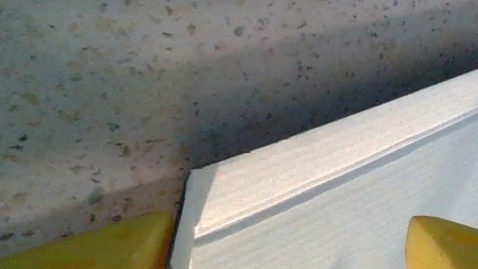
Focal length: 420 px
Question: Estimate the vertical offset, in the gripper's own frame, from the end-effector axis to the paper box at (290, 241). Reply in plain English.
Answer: The up/down move of the end effector in its own frame that lines it up with the paper box at (290, 241) is 0.043 m down.

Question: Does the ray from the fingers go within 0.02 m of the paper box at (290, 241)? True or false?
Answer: False.

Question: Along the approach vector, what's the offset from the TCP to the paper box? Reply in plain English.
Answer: Projected onto the approach axis, the distance from the fingertips to the paper box comes to 0.037 m.

